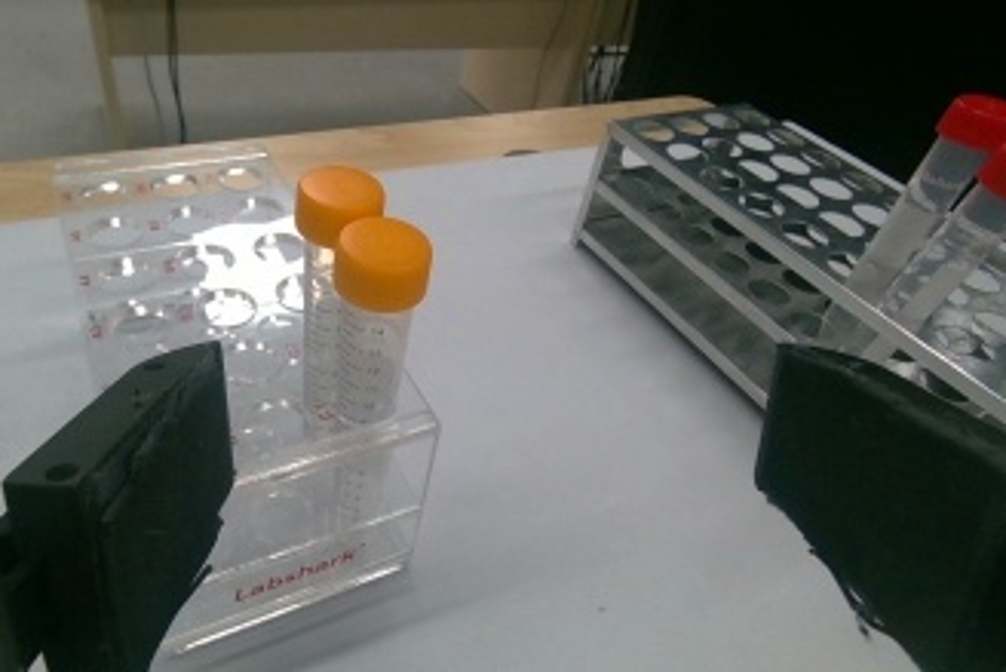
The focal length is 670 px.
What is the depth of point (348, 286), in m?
0.14
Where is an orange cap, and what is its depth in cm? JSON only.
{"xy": [338, 191], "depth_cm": 15.4}
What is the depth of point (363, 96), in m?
2.14
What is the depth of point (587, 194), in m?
0.35
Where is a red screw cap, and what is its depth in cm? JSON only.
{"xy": [982, 118], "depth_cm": 21.6}
